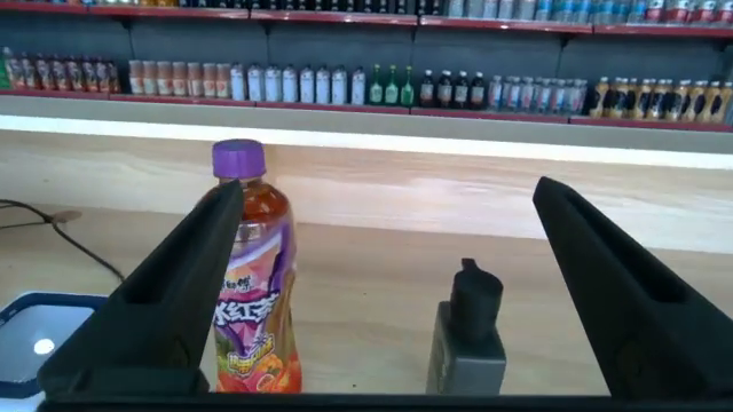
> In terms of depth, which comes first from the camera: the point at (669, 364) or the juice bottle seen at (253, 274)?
the point at (669, 364)
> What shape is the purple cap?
Round, like a short cylinder
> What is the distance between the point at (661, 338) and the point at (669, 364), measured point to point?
0.005 meters
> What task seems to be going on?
Reaching to pick up an item
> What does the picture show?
A black two-fingered gripper faces a purple-capped drink bottle and a small dark object on a wooden surface, with shelves of drinks behind.
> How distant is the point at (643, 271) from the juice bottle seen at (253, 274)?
0.188 meters
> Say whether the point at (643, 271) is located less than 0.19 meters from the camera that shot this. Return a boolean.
true
